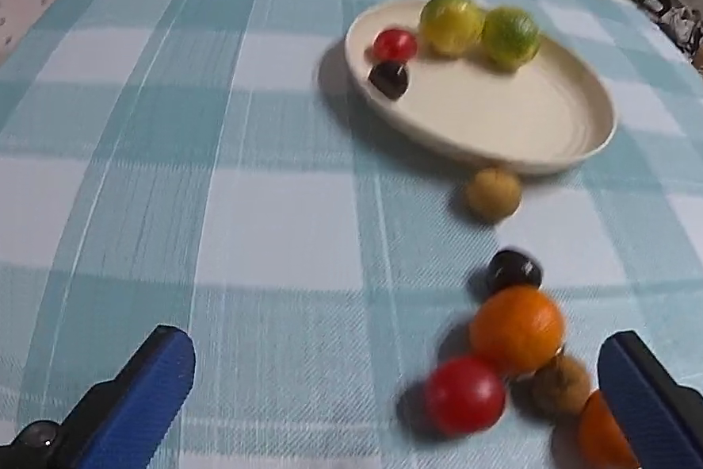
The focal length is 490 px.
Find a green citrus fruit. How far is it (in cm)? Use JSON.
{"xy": [450, 21], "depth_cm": 37.6}
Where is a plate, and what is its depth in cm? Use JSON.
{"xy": [543, 117], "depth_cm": 38.1}
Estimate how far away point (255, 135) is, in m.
0.31
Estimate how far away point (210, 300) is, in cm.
22.2
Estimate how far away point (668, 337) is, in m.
0.26
